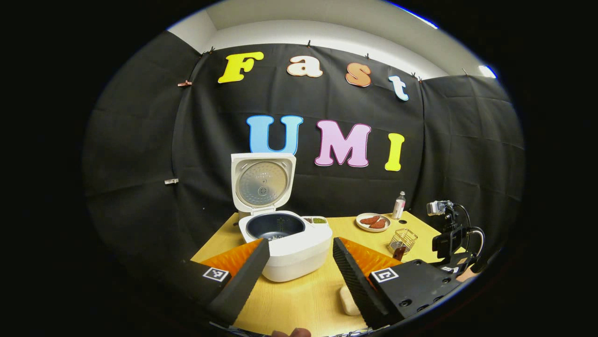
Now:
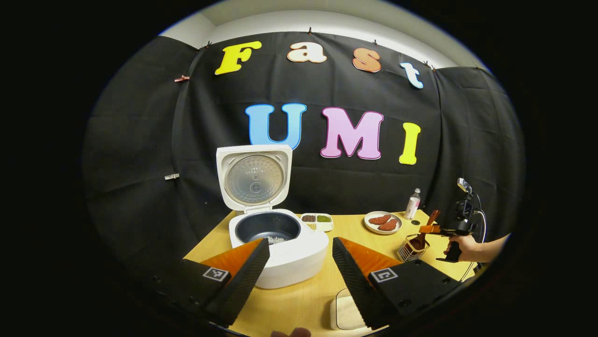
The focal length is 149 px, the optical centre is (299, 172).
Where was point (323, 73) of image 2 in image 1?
[318, 87]
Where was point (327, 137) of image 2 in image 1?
[320, 147]
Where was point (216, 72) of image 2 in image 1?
[219, 80]
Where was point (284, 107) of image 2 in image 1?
[283, 119]
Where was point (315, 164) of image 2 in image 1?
[309, 171]
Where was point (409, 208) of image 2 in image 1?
[396, 209]
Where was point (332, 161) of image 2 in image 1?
[325, 169]
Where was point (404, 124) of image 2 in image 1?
[390, 135]
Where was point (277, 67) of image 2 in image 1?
[277, 79]
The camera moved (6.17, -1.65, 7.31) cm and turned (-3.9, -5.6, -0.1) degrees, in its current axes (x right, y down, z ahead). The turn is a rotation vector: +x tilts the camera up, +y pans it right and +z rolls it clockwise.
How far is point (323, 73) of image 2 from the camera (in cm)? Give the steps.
Same point in image 1: (318, 87)
Lens distortion: too large to triangulate
Depth ≈ 63.8 cm
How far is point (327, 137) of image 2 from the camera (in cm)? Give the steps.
Same point in image 1: (320, 147)
Lens distortion: small
With the camera's turn undone = (320, 147) rotated by (3.9, 5.6, 0.1) degrees = (336, 136)
Disparity in x = 336 - 327 = 9 px, too small to triangulate
Depth ≈ 73.9 cm
